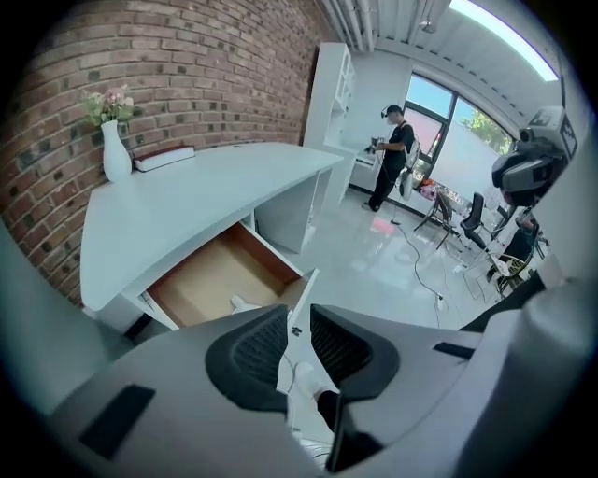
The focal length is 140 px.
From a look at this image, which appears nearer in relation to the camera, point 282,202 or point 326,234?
point 282,202

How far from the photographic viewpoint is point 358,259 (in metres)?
1.325

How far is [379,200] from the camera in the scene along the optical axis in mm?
2121

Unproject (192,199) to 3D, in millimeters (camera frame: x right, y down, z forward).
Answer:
(-227, -79, 253)

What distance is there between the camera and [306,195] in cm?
89.4

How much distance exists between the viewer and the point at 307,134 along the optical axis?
1.525m

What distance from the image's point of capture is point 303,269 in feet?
3.769

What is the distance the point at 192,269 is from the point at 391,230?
2261mm

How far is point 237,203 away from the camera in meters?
0.264

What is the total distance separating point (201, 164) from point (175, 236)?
1.297 ft

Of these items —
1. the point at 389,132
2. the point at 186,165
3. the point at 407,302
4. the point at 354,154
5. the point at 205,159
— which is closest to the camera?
the point at 186,165

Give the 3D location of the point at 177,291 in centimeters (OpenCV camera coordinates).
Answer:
(-33.9, 15.3, 30.7)

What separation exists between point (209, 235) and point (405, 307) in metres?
1.395

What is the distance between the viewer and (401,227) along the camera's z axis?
201.5cm

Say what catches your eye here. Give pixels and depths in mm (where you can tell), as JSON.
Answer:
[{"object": "book", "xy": [163, 158]}, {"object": "person", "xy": [392, 154], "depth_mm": 1615}]

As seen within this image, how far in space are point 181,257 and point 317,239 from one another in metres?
1.322

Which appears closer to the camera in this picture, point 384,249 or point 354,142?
point 384,249

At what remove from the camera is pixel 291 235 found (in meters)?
1.173
